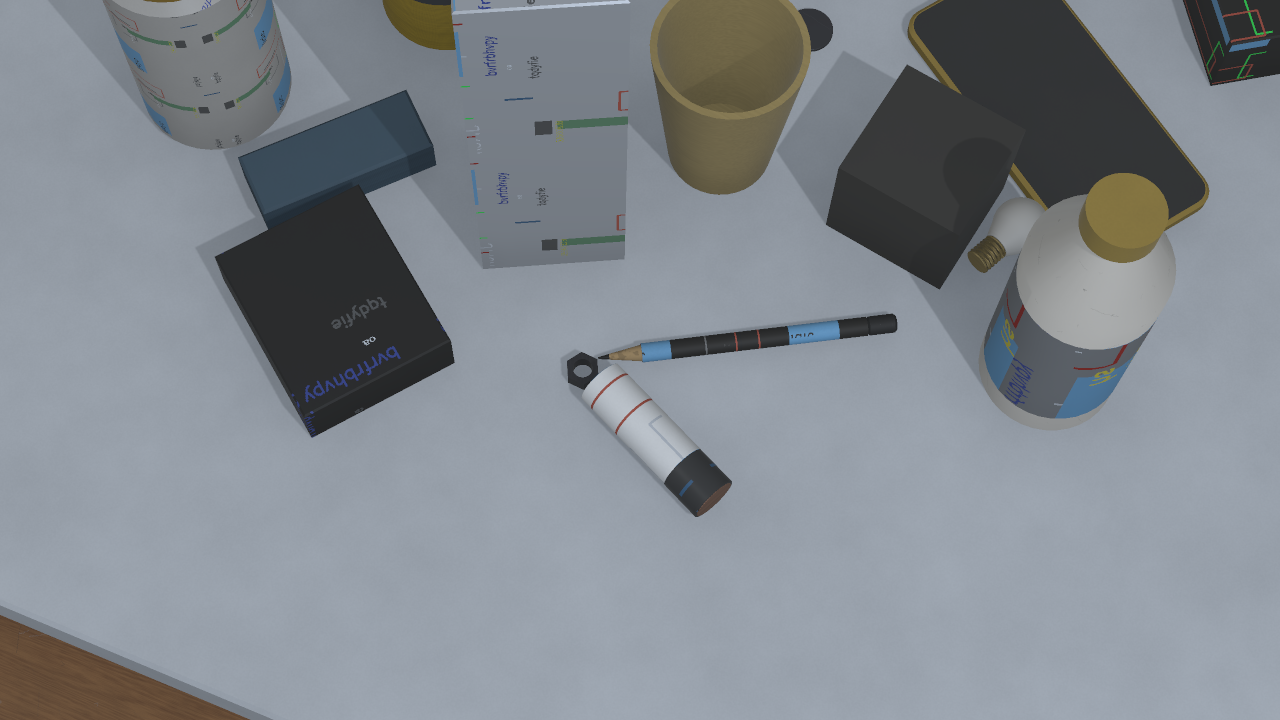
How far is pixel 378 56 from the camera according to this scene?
3.317ft

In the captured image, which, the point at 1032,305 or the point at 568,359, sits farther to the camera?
the point at 568,359

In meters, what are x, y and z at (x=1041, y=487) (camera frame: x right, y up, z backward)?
(0.167, -0.053, -0.944)

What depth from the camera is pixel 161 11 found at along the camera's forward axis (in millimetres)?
878

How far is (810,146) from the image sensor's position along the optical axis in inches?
39.31

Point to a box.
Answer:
(546, 126)

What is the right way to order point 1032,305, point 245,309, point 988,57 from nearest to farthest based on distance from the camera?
point 1032,305 → point 245,309 → point 988,57

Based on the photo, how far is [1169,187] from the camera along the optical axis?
98.5cm

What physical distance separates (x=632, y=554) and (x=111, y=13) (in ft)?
0.989

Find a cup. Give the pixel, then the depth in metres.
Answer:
(727, 78), 0.983 metres

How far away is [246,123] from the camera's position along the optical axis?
974 millimetres

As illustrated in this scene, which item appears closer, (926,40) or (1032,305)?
(1032,305)

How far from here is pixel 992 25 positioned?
1012 mm

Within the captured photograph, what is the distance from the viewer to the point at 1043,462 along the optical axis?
0.947 metres

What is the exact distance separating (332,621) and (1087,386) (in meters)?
0.318

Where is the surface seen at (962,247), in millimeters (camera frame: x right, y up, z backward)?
(137, 48, -965)

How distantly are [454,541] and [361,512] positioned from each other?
1.60 inches

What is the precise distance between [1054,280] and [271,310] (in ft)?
1.052

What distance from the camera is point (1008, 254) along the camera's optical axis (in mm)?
968
